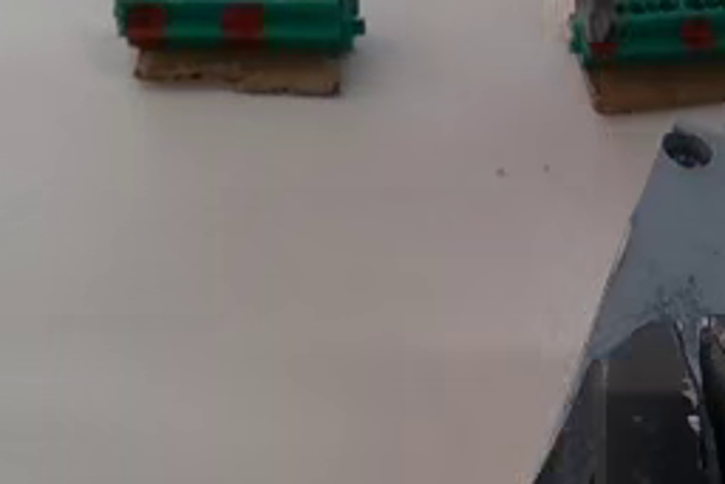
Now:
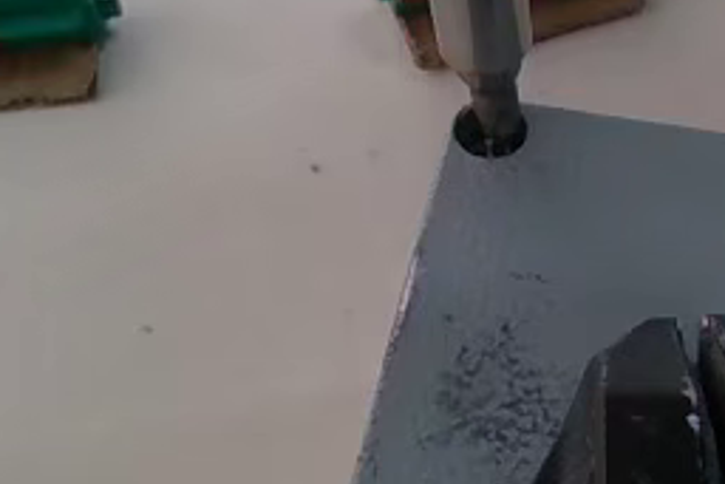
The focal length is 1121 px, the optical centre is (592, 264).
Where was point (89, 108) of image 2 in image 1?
[332, 104]
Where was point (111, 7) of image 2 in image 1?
[359, 27]
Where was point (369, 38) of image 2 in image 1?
[561, 81]
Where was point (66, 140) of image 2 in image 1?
[313, 124]
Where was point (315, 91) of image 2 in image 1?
[511, 118]
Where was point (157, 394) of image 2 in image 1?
[370, 328]
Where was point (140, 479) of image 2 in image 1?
[352, 388]
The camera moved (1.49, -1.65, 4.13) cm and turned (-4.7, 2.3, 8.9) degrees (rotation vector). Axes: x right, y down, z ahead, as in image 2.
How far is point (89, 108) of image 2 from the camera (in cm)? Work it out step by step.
Match in image 1: (332, 104)
Lens distortion: small
With the camera's turn undone = (332, 104) rotated by (4.7, -2.3, -8.9) degrees = (251, 54)
Disparity in x = 251 - 89 = 162 px
Pixels from centre = 251 - 592 = -341 px
Depth = (focal length · move right - pixels from centre · move ahead) / disparity = (1121 · 1.49 - (-341) · 4.13) / 162 = (1670.29 - (-1408.33)) / 162 = 3078.62 / 162 = 19.0 cm
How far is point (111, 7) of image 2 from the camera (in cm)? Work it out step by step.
Match in image 1: (359, 27)
Lens distortion: small
With the camera's turn undone = (359, 27) rotated by (4.7, -2.3, -8.9) degrees = (264, -29)
Disparity in x = 264 - 111 = 153 px
Pixels from centre = 264 - 592 = -328 px
Depth = (focal length · move right - pixels from centre · move ahead) / disparity = (1121 · 1.49 - (-328) · 4.13) / 153 = (1670.29 - (-1354.64)) / 153 = 3024.93 / 153 = 19.8 cm
